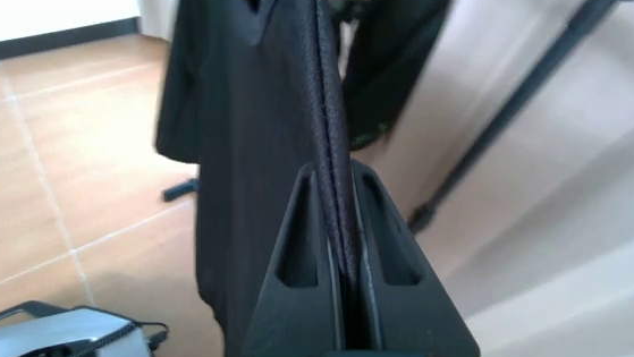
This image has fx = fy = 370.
In this photo, of the point at [488, 282] and the point at [607, 214], the one closer to the camera is the point at [607, 214].
The point at [50, 215] is farther from the camera than the point at [589, 76] by 65.9 cm.
The actual distance between the point at [50, 215] and the point at [138, 211] is close to 28.3 cm.
The distance between the lens and the point at [30, 171] is 127.0 cm.
Of the pair the point at [138, 211] and the point at [537, 36], the one farther out is the point at [138, 211].
